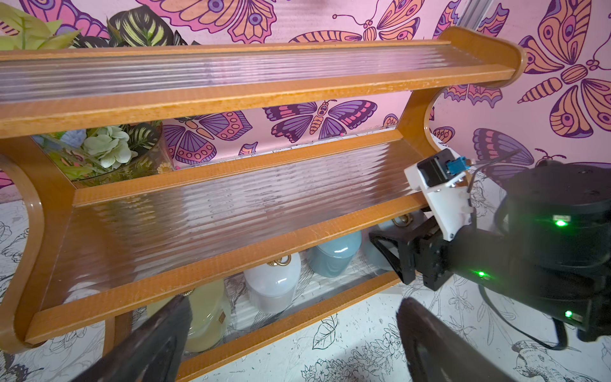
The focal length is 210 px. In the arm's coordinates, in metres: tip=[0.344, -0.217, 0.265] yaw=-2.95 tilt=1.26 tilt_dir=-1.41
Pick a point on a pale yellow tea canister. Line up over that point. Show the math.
Pale yellow tea canister: at (206, 317)
Spot straight below the gripper: (283, 357)
Gap right in the picture ≈ -0.080 m
Gap up in the picture ≈ 0.039 m
Picture right, in the arm's axes = (cos(yaw), sin(yaw)) = (cos(-2.95), sin(-2.95)) = (-0.982, -0.190)
Picture up, in the arm's axes = (-sin(yaw), cos(yaw)) = (0.190, -0.982)
Move = gap right · picture right + gap up · picture up = -0.080 · (-0.982, -0.190) + 0.039 · (0.190, -0.982) = (0.086, -0.023) m
Goal = tip + move = (0.344, -0.217) + (0.086, -0.023) = (0.430, -0.240) m
Length of the move = √(0.086² + (-0.023)²) = 0.089 m
Lined up to begin with (within 0.02 m)? 0.089 ≥ 0.02, so no
